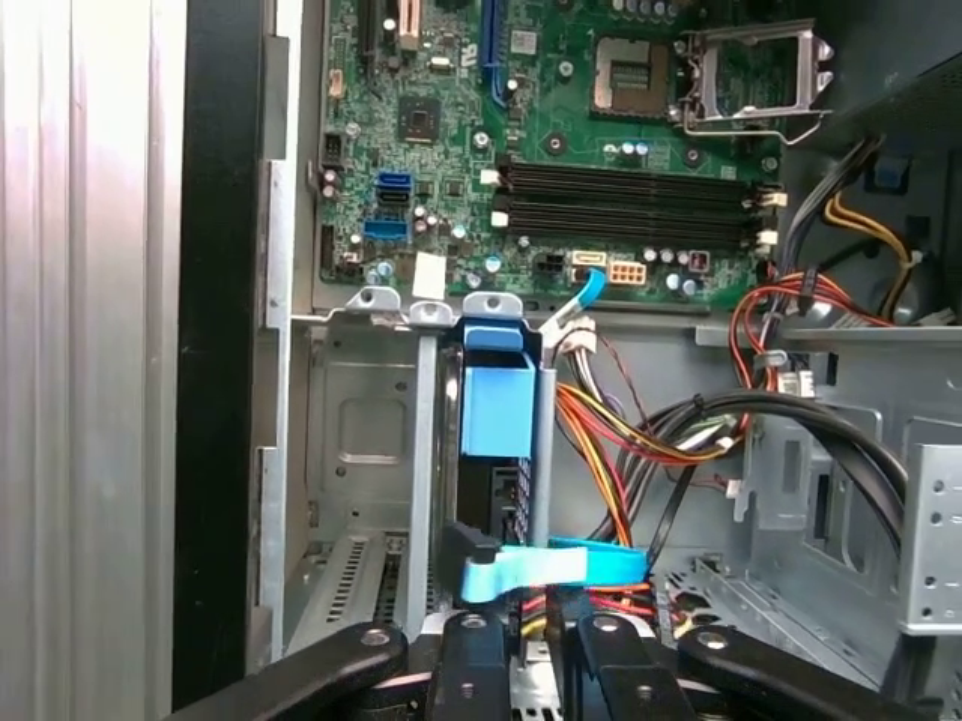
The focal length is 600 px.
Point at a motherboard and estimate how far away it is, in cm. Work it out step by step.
Pixel: (505, 138)
Edge pixels: (320, 154), (779, 154)
Span in pixels = 779 − 320 = 459 px
Real span ≈ 24.6 cm
Distance = focal length × real span / span in pixels = 600 × 24.6 / 459 = 32.2 cm
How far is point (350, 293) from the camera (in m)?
0.31
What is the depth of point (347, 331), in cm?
32.5
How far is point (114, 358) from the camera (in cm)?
32.0
